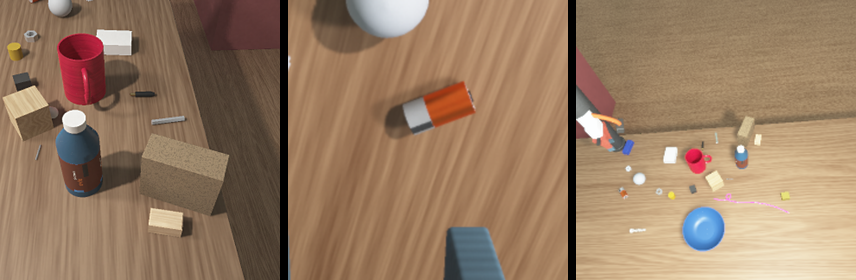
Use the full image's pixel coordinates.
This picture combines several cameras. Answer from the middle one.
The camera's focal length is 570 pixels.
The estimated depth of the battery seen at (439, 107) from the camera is 42.7 cm.
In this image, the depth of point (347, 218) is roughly 49.5 cm.
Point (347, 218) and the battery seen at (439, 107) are 13.7 cm apart.
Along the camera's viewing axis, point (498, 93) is 45.2 cm out.
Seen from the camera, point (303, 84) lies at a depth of 43.8 cm.
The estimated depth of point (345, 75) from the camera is 43.8 cm.
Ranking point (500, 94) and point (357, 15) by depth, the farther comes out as point (500, 94).
